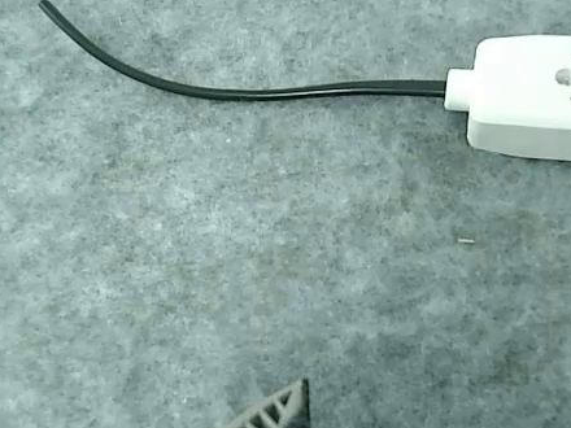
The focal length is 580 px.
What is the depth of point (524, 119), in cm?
15.7
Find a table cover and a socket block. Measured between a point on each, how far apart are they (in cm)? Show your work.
Table cover: at (214, 265), depth ≈ 16.4 cm
Socket block: at (563, 99), depth ≈ 15.6 cm
Gap across the image ≈ 10.4 cm
Depth gap = 16.4 - 15.6 = 0.8 cm
Straight-line distance = √(gap across the image² + depth gap²) = √(10.4² + 0.8²) = 10.4 cm
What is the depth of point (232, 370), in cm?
15.6
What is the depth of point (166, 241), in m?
0.166
